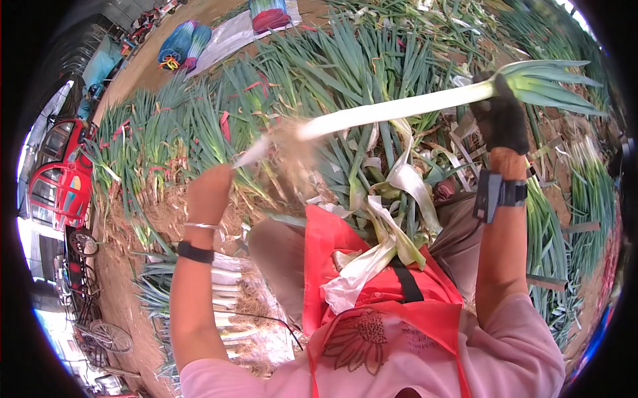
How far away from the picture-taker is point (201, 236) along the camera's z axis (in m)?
0.278

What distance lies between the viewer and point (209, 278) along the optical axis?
263mm

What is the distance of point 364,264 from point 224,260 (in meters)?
0.788

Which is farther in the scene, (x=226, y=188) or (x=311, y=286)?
(x=311, y=286)

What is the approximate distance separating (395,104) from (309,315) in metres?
0.413

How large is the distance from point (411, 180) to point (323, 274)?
38.7cm

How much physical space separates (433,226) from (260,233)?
1.826 ft

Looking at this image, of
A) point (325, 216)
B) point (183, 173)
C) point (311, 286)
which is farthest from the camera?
point (183, 173)

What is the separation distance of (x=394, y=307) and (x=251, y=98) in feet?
3.522

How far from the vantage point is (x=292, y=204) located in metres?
0.847

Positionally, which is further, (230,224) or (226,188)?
(230,224)

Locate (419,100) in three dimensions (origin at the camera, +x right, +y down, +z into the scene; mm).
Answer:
(118, -116, 220)

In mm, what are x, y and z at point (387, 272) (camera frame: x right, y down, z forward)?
(143, 184, 430)

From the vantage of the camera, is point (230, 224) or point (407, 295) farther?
point (230, 224)

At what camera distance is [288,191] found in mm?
855

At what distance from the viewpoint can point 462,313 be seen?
0.225 m

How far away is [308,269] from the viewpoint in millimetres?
384

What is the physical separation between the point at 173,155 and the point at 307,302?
1.063 meters

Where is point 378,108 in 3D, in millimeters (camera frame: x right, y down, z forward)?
(67, -105, 236)

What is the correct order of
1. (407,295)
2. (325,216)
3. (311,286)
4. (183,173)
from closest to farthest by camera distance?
1. (407,295)
2. (311,286)
3. (325,216)
4. (183,173)

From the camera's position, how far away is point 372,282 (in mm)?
383

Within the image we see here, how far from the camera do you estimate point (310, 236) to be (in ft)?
1.356

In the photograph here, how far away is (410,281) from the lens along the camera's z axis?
1.179ft
